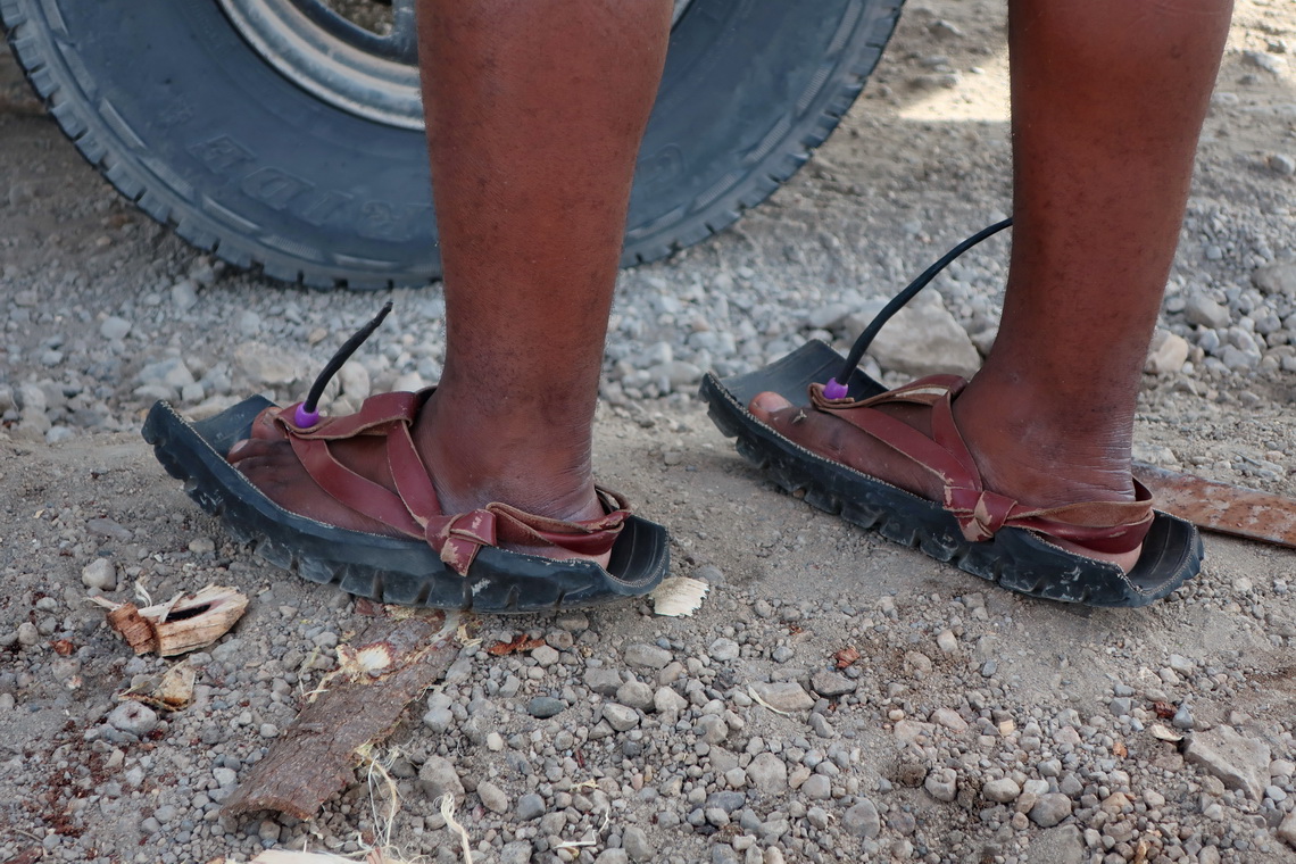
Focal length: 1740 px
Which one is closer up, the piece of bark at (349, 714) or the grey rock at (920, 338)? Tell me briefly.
The piece of bark is closer to the camera.

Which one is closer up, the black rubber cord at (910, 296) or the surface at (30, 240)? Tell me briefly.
The black rubber cord at (910, 296) is closer to the camera.

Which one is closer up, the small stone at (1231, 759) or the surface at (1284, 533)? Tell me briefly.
The small stone at (1231, 759) is closer to the camera.

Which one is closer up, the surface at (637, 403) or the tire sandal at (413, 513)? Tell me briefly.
The tire sandal at (413, 513) is closer to the camera.

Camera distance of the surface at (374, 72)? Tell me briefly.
1.378 metres from the camera.

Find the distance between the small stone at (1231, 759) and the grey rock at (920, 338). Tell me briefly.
The distance is about 0.522 metres.

